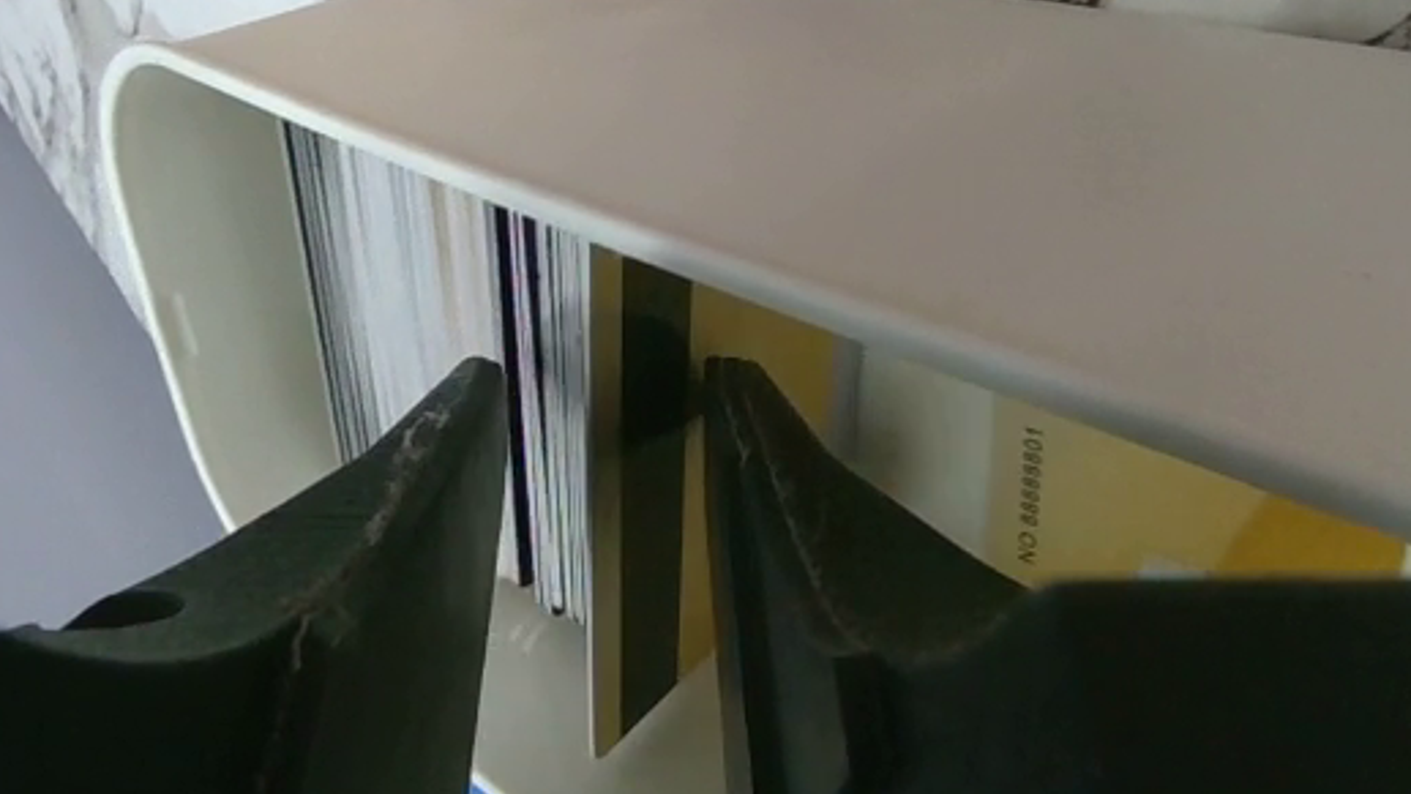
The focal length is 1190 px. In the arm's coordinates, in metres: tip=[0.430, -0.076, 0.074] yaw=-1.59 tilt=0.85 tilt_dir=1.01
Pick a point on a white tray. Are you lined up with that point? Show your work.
White tray: at (1139, 195)
Going straight down, the gripper lands at: (611, 384)
Offset right in the image ≈ 0.055 m
Offset up in the image ≈ 0.041 m
Image right, in the arm's axes = (cos(yaw), sin(yaw)) = (cos(-1.59), sin(-1.59)) = (-0.019, -1.000)
Image up, in the arm's axes = (-sin(yaw), cos(yaw)) = (1.000, -0.019)
Move = offset right * image right + offset up * image up = 0.055 * (-0.019, -1.000) + 0.041 * (1.000, -0.019) = (0.040, -0.056) m
Target = tip + move = (0.430, -0.076) + (0.040, -0.056) = (0.470, -0.132) m
Distance to move = sqrt(0.040^2 + (-0.056)^2) = 0.069 m
Lined up (within 0.02 m)? 0.069 >= 0.02, so no
